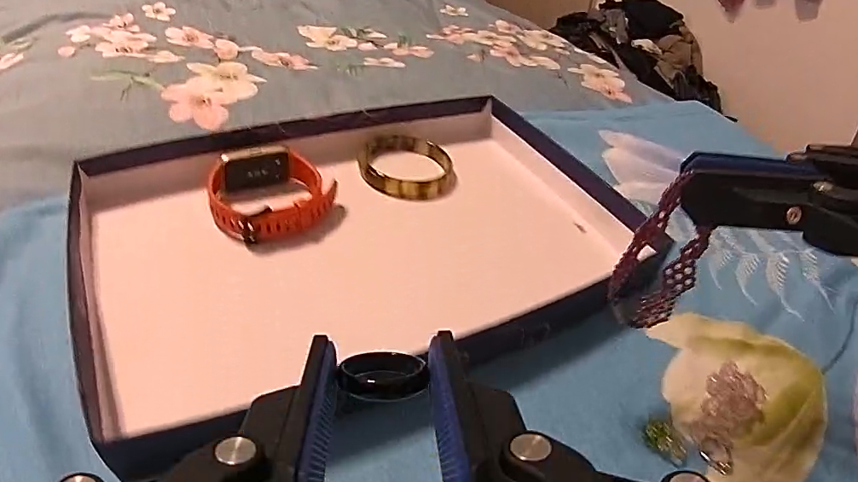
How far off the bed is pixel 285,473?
107 millimetres.
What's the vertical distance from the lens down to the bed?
185 millimetres.
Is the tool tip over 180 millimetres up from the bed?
No.
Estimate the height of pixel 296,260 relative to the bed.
0 millimetres.
